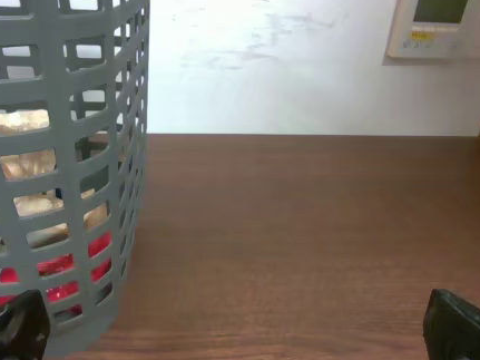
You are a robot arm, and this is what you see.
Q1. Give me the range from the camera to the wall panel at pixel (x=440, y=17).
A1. 0.541 m

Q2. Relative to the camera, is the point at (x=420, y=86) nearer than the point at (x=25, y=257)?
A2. no

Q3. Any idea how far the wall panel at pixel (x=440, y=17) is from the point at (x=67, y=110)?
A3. 0.582 m

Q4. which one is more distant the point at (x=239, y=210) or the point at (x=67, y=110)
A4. the point at (x=239, y=210)

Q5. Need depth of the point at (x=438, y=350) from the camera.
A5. 0.082 m

